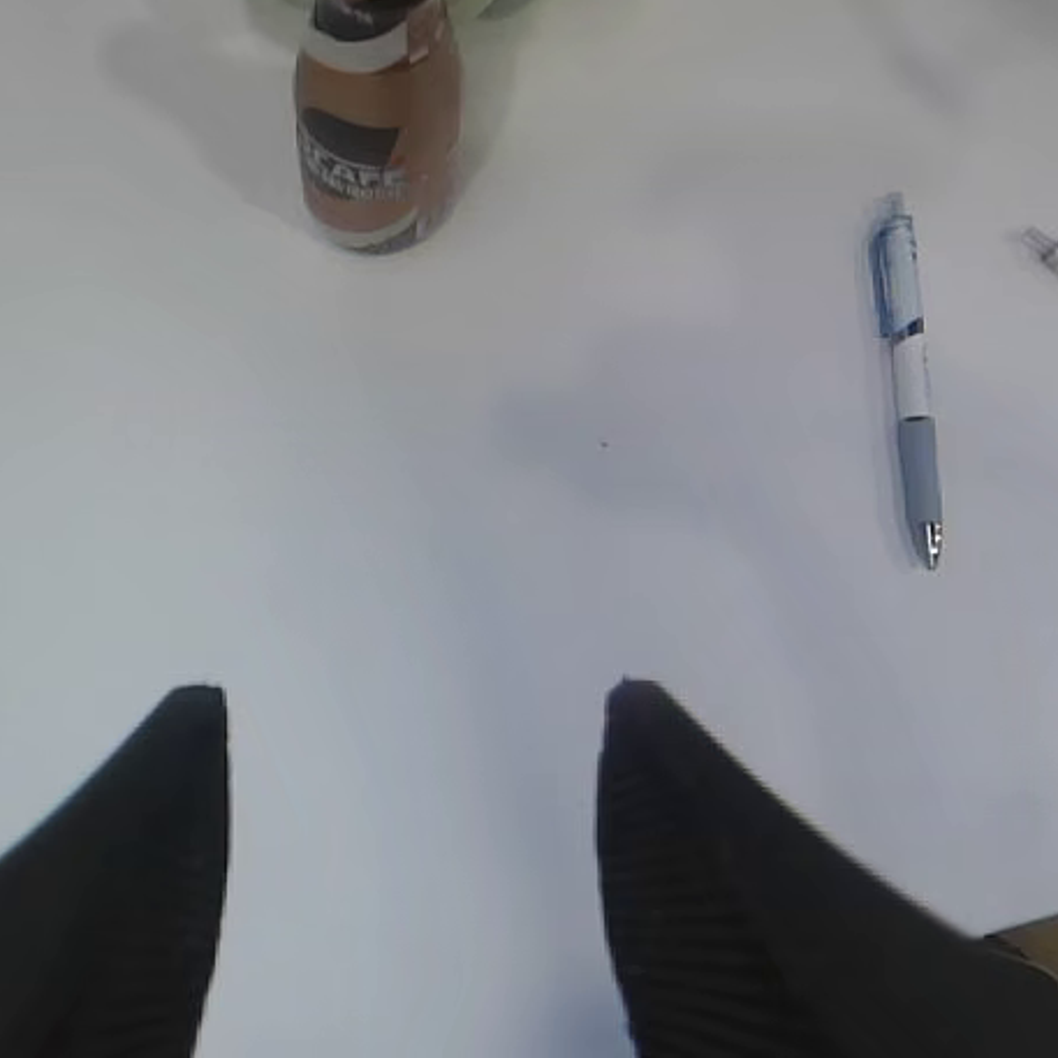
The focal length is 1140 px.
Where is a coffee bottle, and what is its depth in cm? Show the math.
Location: (378, 84)
Endpoints: (297, 100), (461, 100)
Span in pixels = 461 - 297 = 164 px
Real span ≈ 5.4 cm
Distance = focal length × real span / span in pixels = 1140 × 5.4 / 164 = 37.5 cm
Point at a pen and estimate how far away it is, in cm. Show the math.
Location: (892, 248)
Endpoints: (889, 200), (928, 568)
Span in pixels = √((928 - 889)² + (568 - 200)²) = 370 px
Real span ≈ 14.8 cm
Distance = focal length × real span / span in pixels = 1140 × 14.8 / 370 = 45.6 cm
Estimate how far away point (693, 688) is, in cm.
39.9
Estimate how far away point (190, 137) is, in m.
0.454
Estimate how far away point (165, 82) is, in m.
0.461
